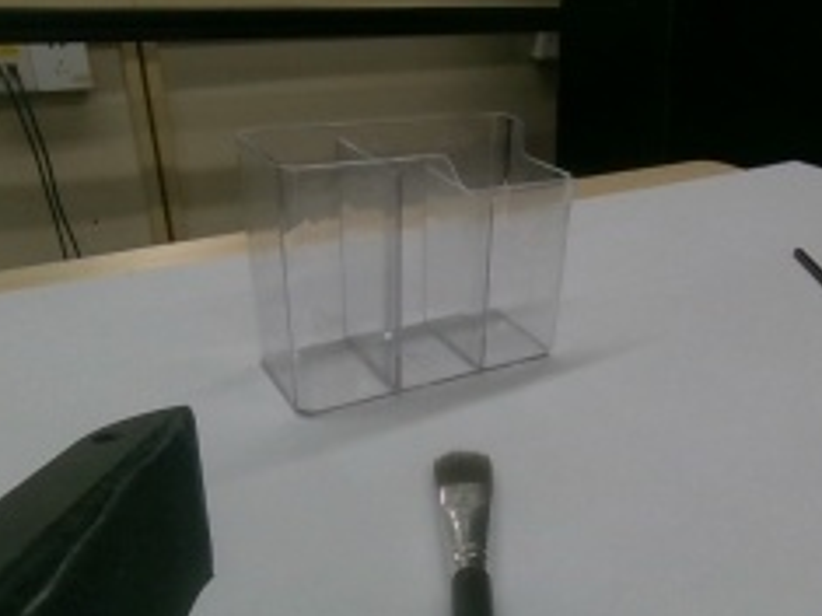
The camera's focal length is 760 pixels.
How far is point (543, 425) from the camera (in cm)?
31.0
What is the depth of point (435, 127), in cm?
34.1
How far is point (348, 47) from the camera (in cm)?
155.6
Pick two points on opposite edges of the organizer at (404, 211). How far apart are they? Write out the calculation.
True size ≈ 11.8 cm
Edges: (401, 119), (419, 388)
Apparent size = √((419 - 401)² + (388 - 119)²) = 270 px
